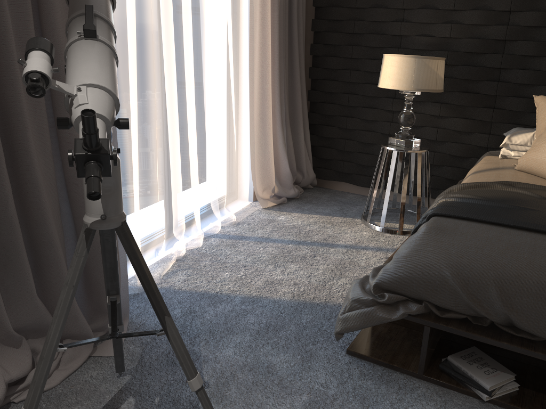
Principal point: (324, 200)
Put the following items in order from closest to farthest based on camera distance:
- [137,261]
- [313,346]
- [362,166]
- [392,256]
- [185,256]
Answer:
[137,261], [313,346], [392,256], [185,256], [362,166]

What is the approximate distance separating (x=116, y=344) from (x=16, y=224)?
52cm

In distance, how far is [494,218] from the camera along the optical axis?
191 centimetres

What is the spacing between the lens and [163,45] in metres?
2.36

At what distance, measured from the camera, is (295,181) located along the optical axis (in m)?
4.18

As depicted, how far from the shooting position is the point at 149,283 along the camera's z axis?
125 cm

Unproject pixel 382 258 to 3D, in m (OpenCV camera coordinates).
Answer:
(0.36, 0.37, 2.96)

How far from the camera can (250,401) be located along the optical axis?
166cm

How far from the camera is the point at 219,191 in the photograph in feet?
10.5

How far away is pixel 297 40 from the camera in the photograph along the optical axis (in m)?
3.85

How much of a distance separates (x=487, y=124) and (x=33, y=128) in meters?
3.07

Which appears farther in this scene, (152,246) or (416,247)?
(152,246)

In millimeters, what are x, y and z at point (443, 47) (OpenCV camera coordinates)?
(927, -1187, 3655)

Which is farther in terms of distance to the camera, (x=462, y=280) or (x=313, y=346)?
(x=313, y=346)

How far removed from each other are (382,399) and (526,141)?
2.11 meters

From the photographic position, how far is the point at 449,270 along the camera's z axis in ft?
5.74

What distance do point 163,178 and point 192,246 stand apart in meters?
0.55

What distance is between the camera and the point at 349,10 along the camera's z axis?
390 cm

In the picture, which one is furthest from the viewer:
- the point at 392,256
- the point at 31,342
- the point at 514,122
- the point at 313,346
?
the point at 514,122

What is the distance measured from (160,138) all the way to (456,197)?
155 cm

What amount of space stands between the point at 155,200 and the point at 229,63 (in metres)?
1.08

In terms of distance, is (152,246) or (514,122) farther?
(514,122)

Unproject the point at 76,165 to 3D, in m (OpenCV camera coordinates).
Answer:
(-0.43, -0.06, 0.81)
